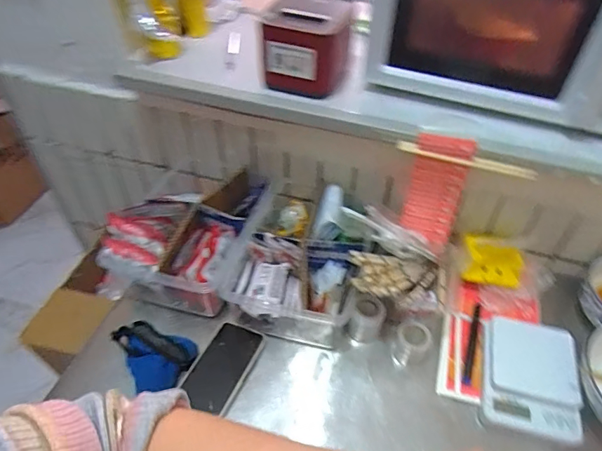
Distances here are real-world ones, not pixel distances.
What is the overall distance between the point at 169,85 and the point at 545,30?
0.595m

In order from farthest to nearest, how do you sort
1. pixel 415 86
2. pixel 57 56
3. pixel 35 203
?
pixel 35 203, pixel 57 56, pixel 415 86

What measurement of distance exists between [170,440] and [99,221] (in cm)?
89.5

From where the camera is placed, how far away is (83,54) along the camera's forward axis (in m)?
0.782

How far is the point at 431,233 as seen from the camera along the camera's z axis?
0.744 metres

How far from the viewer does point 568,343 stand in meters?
0.624

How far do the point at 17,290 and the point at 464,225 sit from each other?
156.2 centimetres

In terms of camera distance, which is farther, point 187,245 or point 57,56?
point 57,56

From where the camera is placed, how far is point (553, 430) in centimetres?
55.9

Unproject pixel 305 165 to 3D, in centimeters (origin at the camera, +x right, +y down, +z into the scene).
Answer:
(1.0, -10.7, 81.1)

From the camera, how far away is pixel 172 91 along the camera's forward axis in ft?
2.419

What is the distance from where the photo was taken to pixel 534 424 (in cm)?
56.6

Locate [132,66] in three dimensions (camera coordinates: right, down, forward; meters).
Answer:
(-0.273, -0.258, 0.770)

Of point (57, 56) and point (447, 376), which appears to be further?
point (57, 56)

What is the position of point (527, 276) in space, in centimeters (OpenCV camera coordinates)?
(40.7, 9.2, 75.9)

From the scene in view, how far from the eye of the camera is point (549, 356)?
61.9 cm

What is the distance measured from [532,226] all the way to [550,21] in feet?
1.055

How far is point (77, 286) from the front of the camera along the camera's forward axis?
0.951 metres

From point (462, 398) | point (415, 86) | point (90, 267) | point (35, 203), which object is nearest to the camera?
point (462, 398)

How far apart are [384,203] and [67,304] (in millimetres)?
642

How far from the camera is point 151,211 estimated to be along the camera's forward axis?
71.3 centimetres

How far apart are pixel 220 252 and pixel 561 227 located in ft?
1.872

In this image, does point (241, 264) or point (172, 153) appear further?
point (172, 153)
